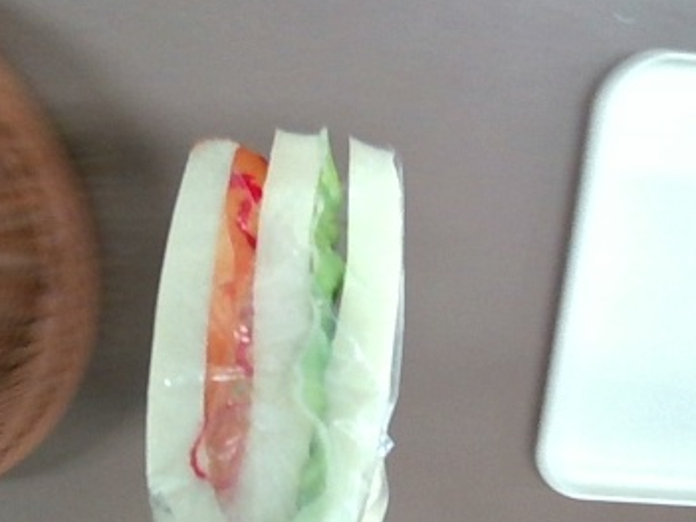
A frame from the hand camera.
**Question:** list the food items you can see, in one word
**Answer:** sandwich

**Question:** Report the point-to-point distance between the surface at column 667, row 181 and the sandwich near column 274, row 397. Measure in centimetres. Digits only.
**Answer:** 34.6

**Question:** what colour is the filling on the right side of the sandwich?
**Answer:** light green

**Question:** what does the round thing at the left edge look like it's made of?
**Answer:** it looks like it's made of woven wicker.

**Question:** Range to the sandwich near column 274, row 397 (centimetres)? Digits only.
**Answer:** 13.6

